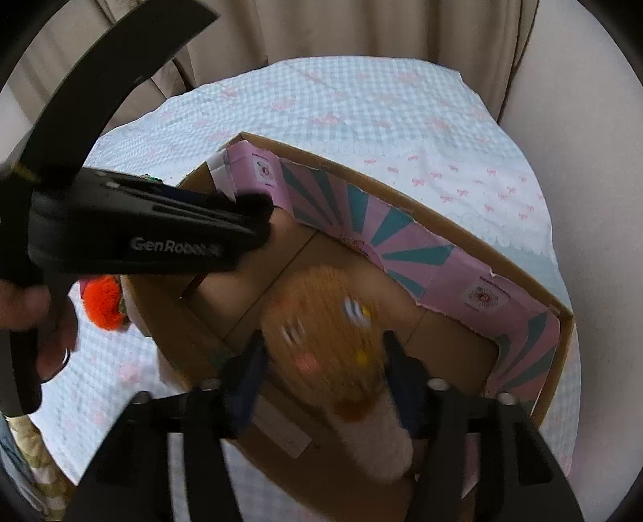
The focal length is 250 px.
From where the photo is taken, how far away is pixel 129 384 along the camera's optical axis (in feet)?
0.704

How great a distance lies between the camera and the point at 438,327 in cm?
19.0

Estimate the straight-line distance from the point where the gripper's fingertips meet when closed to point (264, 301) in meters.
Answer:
0.110

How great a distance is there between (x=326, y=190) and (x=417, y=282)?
0.102 m

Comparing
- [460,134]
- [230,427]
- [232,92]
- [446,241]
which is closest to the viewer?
[230,427]

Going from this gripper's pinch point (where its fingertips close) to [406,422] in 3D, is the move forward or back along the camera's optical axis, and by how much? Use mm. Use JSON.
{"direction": "back", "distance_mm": 56}

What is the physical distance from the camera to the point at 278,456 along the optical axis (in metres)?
0.101

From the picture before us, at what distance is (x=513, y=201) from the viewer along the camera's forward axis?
24.4 cm

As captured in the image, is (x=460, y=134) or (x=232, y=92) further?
(x=232, y=92)

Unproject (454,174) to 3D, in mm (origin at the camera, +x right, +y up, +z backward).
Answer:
(174, 127, -271)

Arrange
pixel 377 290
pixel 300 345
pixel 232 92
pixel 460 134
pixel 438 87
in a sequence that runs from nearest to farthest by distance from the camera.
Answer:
pixel 300 345 → pixel 377 290 → pixel 460 134 → pixel 438 87 → pixel 232 92

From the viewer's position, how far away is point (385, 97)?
0.357 m

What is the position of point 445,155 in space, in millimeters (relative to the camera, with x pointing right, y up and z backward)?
(173, 161, -286)

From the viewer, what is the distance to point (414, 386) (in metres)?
0.079

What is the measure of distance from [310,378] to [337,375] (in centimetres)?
1.2

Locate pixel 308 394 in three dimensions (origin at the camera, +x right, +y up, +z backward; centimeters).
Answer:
(-0.6, -5.6, -10.3)

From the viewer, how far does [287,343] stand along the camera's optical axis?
4.06 inches

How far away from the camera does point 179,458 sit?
0.551 feet

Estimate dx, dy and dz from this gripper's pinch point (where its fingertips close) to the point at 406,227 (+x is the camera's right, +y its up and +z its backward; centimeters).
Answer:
(5.5, 6.5, -2.4)

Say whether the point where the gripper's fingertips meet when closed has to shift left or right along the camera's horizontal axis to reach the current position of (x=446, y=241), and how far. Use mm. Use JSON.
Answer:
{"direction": "right", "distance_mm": 75}

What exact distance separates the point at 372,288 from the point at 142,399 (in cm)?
19.0

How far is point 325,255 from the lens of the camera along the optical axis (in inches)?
9.25

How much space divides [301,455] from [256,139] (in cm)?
24.1

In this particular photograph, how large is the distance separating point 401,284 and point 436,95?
41.2cm

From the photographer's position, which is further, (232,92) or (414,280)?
(232,92)

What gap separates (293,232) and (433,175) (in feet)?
0.629
